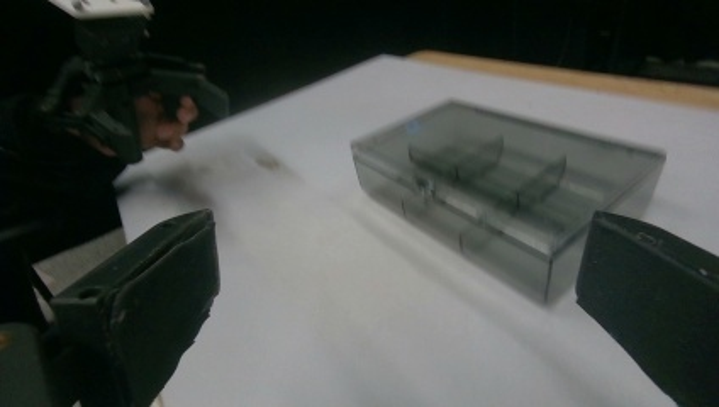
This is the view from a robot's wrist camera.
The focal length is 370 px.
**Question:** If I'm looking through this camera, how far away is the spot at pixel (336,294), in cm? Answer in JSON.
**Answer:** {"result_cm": 25.5}

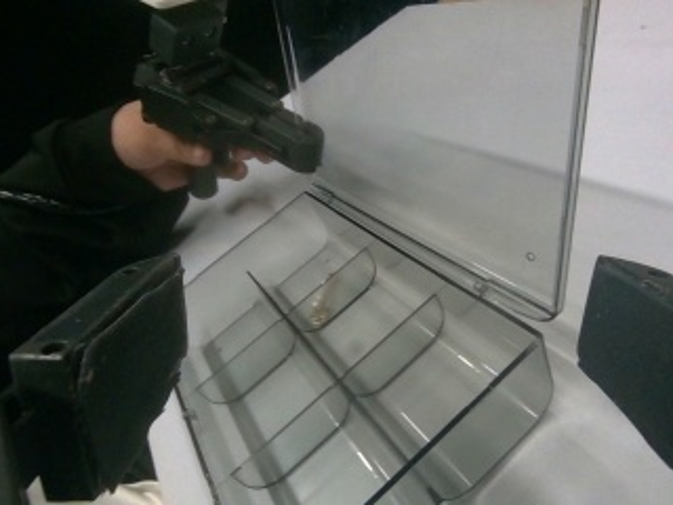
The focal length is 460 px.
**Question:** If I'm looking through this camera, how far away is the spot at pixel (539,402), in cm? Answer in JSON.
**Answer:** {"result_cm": 17.5}

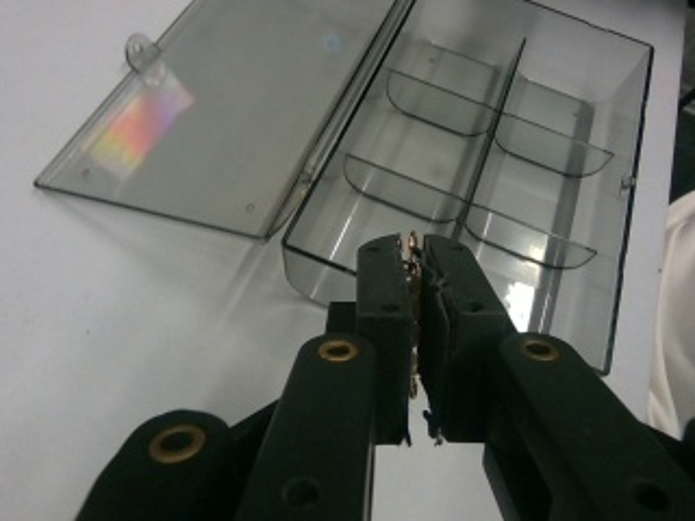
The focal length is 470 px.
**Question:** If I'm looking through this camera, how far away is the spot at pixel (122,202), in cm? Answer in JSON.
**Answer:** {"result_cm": 22.1}

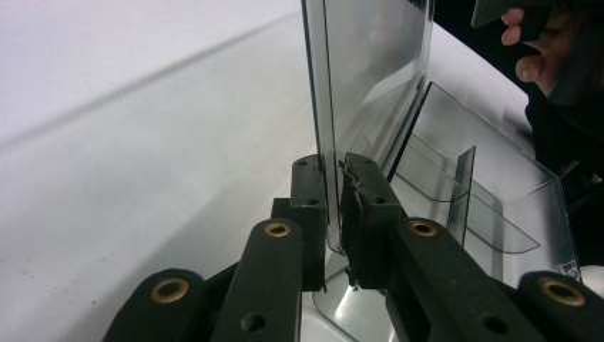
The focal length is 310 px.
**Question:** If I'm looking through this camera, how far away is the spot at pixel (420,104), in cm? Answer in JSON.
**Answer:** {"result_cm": 20.4}

